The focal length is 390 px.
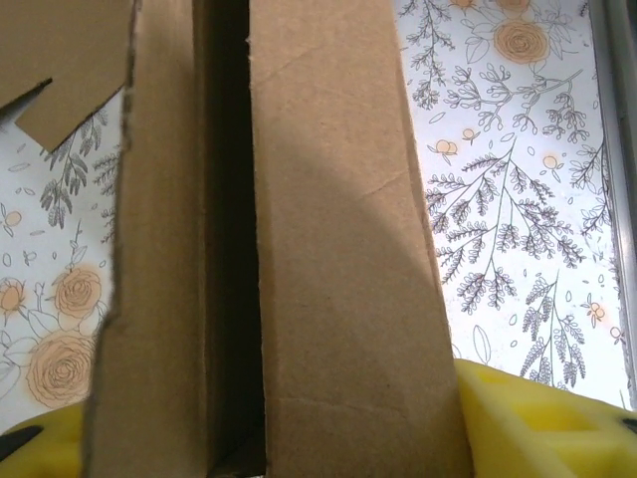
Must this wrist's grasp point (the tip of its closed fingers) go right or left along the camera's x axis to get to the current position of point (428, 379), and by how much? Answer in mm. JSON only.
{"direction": "right", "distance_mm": 18}

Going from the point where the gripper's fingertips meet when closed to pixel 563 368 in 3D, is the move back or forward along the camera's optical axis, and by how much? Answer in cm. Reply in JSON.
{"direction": "forward", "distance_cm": 11.8}

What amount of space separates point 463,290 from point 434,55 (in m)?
0.167

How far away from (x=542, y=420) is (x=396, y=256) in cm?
4.1

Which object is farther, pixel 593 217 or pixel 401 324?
pixel 593 217

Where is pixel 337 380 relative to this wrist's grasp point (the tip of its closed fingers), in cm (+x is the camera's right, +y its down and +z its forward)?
(0.1, -0.9, -2.5)

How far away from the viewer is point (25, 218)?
234 mm

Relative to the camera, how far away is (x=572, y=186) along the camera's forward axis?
24.4 cm

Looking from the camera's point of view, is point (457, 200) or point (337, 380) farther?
point (457, 200)

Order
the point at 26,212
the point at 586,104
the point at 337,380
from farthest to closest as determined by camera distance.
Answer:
the point at 586,104
the point at 26,212
the point at 337,380

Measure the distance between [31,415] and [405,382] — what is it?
0.733 ft

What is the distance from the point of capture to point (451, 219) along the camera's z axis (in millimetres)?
236

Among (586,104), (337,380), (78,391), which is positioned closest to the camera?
(337,380)

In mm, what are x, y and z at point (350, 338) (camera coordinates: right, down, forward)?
(5, 18, 71)

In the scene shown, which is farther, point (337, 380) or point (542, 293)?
point (542, 293)

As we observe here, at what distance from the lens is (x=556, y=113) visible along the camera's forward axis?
260 mm

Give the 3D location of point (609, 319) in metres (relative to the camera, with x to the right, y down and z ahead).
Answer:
(0.165, 0.045, 0.219)

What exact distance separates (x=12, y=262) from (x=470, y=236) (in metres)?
0.272

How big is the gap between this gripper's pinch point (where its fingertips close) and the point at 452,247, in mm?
160

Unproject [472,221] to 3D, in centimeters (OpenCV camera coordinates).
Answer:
(9.2, -1.1, 23.6)

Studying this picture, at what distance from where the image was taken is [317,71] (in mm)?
83

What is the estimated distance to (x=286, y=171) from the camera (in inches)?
3.03

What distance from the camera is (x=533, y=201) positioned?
0.240 metres

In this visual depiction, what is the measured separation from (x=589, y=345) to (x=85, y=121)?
0.338 meters

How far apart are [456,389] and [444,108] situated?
0.229 meters

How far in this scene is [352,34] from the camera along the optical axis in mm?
86

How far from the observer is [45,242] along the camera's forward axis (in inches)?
9.03
